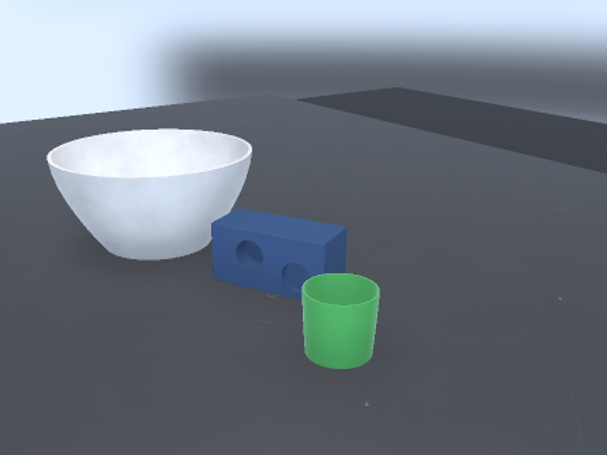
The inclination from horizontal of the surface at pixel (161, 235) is 60 deg.
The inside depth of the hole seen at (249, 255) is 1.6cm.
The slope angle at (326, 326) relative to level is 87 deg.
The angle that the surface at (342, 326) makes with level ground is 87 deg.
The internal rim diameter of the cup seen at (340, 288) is 4.7cm.
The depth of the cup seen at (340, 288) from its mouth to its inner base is 4.2cm.
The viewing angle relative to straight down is 70 deg.
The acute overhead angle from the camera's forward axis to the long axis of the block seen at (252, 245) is 64 deg.
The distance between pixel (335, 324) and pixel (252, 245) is 14.8cm.
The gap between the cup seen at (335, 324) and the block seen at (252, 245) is 4.2cm.
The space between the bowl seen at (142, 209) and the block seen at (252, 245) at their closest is 1.6cm.
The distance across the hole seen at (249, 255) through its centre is 2.5cm.
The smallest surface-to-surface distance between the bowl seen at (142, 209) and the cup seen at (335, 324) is 14.6cm.
